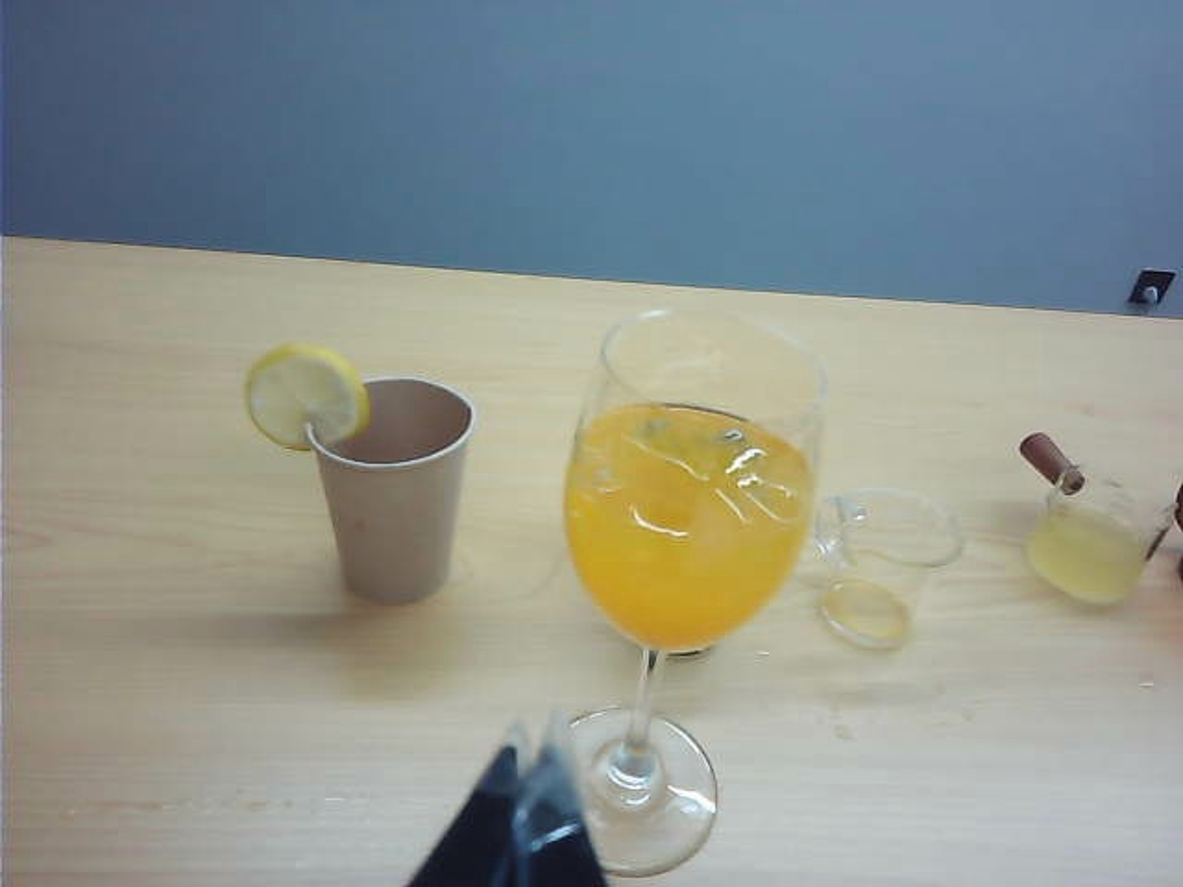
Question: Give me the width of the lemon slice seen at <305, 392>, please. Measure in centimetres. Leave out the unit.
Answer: 5.5

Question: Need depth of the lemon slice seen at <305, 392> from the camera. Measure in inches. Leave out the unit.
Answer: 14.8

